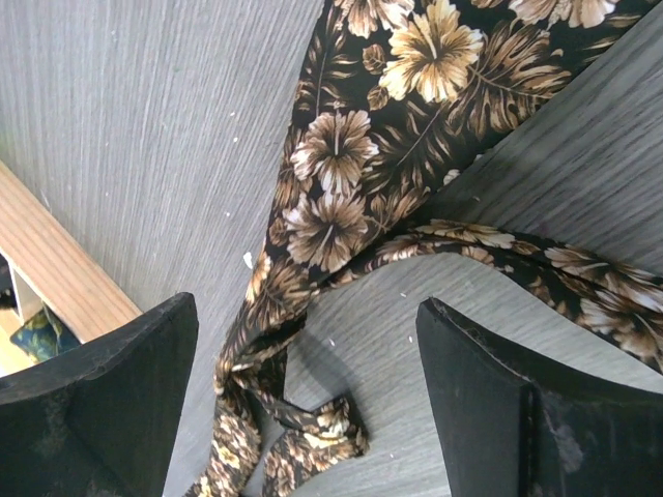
**Please tell me whether the spot at (x=589, y=200) or the spot at (x=436, y=270) is farther from the camera.**
The spot at (x=436, y=270).

**For this image, determine the depth of the spot at (x=150, y=304). Give it in m.**
Roughly 0.35 meters.

**How far does the spot at (x=49, y=185) lie from the point of view of this shot? Give it in m.**
Roughly 0.35 meters.

**which is deeper the spot at (x=222, y=114) or the spot at (x=382, y=138)**
The spot at (x=222, y=114).

**distance from the spot at (x=382, y=138) to the spot at (x=436, y=270)? Give it in m.**
Roughly 0.06 meters.

